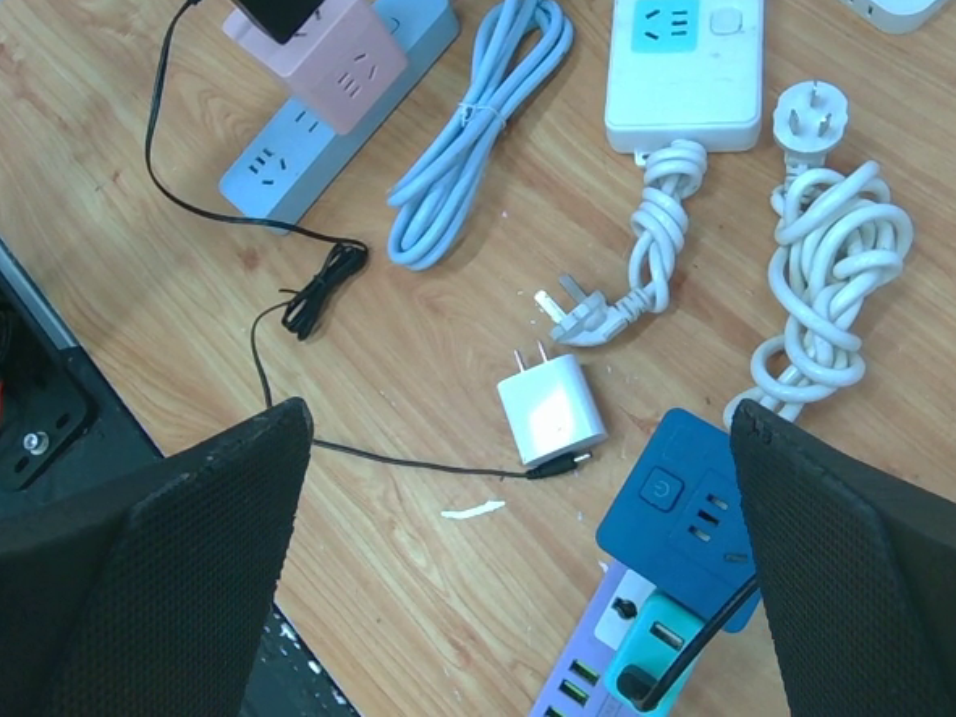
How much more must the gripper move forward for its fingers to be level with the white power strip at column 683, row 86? 24.1 centimetres
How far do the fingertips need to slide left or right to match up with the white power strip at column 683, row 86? right by 7.5 centimetres
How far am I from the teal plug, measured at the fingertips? 14.5 centimetres
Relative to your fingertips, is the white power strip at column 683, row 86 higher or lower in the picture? higher
